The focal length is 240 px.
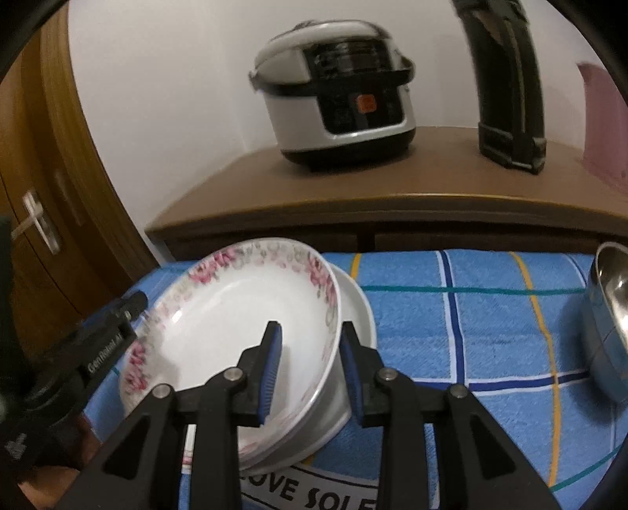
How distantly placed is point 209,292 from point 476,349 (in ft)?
0.71

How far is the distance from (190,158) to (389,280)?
485 millimetres

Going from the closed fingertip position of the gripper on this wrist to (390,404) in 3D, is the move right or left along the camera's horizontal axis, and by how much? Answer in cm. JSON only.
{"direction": "right", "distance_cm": 2.5}

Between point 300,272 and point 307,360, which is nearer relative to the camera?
point 307,360

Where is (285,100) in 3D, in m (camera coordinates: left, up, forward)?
(0.024, 0.197, 0.231)

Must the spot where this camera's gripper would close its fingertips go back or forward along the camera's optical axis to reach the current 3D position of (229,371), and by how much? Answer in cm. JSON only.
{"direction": "back", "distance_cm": 5.0}

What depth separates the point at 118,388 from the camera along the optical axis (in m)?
0.16

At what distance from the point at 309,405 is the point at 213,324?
12.4cm

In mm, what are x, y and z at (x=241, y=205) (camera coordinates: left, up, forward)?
(80, 78, 284)

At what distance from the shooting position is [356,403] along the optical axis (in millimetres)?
71

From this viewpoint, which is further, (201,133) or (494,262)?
(201,133)

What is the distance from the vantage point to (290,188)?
0.28 meters

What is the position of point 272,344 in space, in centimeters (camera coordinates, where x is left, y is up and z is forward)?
(1.5, -3.4, 10.3)

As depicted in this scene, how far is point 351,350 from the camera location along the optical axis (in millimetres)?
95

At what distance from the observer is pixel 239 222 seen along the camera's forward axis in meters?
0.28

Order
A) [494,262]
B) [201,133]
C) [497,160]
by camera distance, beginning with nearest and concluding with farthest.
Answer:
[494,262] → [497,160] → [201,133]

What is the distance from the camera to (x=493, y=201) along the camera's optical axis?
0.554 ft

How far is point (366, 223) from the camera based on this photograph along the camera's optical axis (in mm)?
241

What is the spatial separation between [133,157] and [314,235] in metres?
0.36

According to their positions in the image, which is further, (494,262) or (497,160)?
(497,160)

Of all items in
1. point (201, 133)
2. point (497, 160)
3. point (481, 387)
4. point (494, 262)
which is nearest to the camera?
point (481, 387)

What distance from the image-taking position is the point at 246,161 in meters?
0.52

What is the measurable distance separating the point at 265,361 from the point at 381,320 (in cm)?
10.1

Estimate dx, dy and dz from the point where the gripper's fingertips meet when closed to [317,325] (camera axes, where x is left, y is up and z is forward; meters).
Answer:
(-0.006, 0.002, 0.013)

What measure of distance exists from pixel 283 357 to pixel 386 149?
26.3 centimetres

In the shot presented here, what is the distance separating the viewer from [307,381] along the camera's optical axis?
4.75 inches

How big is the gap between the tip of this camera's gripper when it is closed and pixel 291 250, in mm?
68
